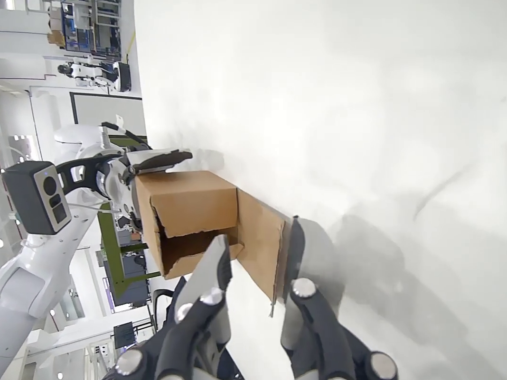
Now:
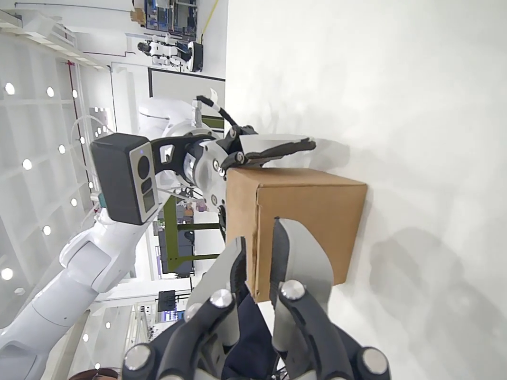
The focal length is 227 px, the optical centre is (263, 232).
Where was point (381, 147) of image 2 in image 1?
[235, 150]
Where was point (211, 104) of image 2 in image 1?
[116, 128]
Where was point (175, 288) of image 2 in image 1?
[132, 319]
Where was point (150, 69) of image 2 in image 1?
[72, 93]
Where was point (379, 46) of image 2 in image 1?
[222, 81]
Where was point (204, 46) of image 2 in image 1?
[130, 66]
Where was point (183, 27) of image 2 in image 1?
[106, 47]
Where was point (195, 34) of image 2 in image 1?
[120, 54]
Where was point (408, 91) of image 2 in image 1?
[239, 112]
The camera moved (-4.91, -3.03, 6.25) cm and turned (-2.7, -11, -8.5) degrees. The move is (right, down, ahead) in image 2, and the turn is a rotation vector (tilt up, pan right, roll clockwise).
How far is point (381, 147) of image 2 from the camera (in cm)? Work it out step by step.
Match in image 1: (235, 150)
Lens distortion: small
Corrected for the turn = (235, 150) rotated by (2.7, 11, 8.5) degrees = (292, 138)
Disparity in x = 292 - 381 = -89 px
Pixels from centre = 292 - 263 = 29 px
Depth = (focal length * move right - pixels from centre * move ahead) / disparity = (227 * (-4.91) - 29 * 6.25) / (-89) = (-1114.57 - 181.25) / (-89) = -1295.82 / (-89) = 14.6 cm
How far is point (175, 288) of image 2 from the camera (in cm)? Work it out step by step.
Match in image 1: (132, 319)
Lens distortion: small
Corrected for the turn = (132, 319) rotated by (2.7, 11, 8.5) degrees = (177, 285)
Disparity in y = 285 - 288 = -3 px, too small to triangulate
Depth ≈ 538.4 cm
